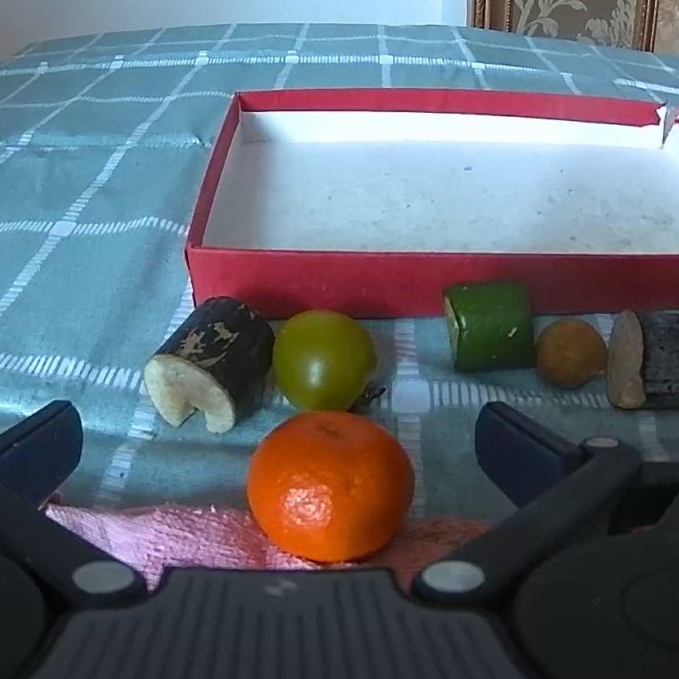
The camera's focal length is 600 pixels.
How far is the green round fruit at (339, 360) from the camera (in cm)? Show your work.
True span ≈ 3.3 cm
Edge pixels: (273, 360), (376, 360)
Span in the image = 376 − 273 = 103 px
Depth = focal length × true span / span in the image = 600 × 3.3 / 103 = 19.2 cm
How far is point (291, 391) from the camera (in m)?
0.186
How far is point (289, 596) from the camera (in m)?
0.057
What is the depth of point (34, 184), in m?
0.354
